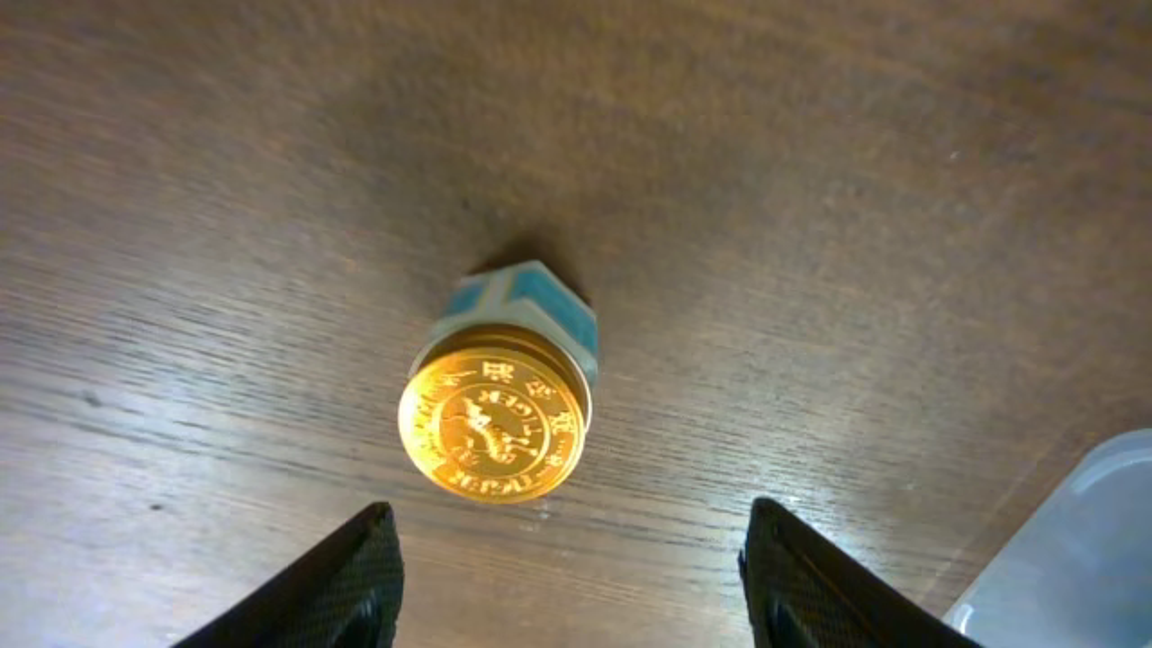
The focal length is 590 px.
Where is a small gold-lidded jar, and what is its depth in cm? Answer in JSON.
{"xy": [497, 393], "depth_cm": 11.5}
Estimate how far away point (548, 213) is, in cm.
15.6
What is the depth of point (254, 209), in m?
0.156
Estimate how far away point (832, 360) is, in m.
0.167
